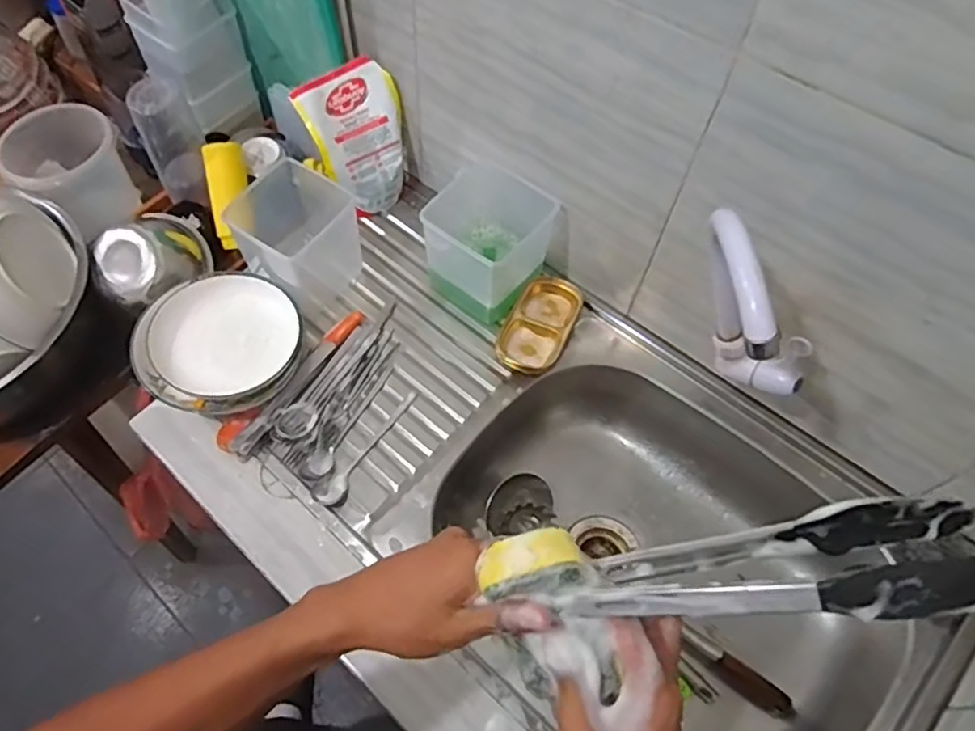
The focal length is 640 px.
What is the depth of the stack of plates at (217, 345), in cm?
86.4
